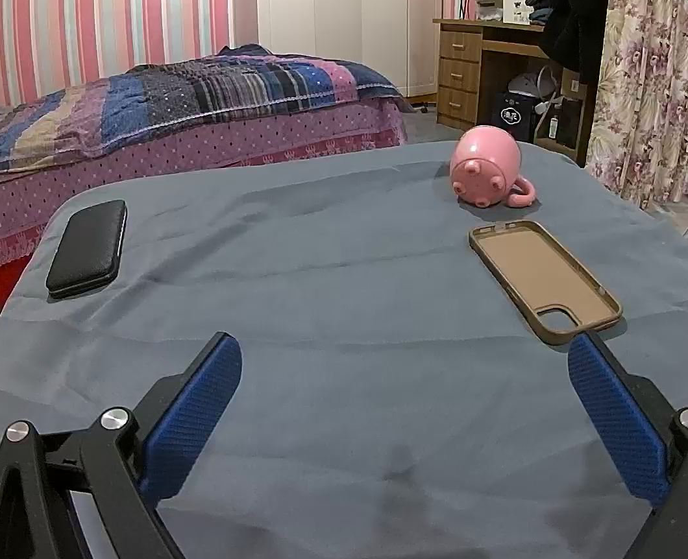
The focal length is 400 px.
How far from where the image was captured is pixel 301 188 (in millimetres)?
426

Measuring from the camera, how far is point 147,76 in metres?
1.608

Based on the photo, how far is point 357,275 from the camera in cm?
32.4

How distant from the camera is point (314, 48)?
2.407m

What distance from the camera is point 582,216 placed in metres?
0.376

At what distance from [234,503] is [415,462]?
0.095 meters

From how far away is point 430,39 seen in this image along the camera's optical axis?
2.764 metres

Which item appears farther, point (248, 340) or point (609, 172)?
point (609, 172)

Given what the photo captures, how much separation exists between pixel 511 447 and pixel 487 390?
4.2 centimetres

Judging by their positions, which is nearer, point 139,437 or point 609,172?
point 139,437

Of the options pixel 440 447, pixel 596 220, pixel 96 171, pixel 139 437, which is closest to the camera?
pixel 139 437

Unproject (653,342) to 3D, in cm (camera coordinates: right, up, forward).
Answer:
(22.0, -5.5, 22.5)

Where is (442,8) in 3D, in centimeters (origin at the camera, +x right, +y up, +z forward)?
(75.6, 220.7, 266.7)

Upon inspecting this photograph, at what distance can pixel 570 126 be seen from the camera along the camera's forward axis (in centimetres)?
176.4

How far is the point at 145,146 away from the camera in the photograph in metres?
0.996

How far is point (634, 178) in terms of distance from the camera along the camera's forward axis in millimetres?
1110

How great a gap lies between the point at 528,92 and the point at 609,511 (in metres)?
2.477

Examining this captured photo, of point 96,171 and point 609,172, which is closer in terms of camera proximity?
point 96,171

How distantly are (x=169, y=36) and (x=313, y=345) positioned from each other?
10.019 feet

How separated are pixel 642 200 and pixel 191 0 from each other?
122.80 inches

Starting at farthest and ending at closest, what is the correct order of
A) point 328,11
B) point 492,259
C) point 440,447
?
point 328,11
point 492,259
point 440,447

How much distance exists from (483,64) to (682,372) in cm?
237.5

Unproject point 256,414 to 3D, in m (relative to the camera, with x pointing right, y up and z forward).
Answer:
(-0.053, -0.079, 0.222)
